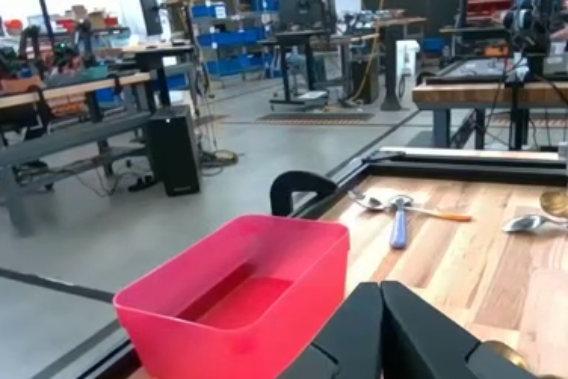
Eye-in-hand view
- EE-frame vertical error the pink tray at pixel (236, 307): down by 0.17 meters
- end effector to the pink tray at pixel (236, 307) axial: 0.30 meters
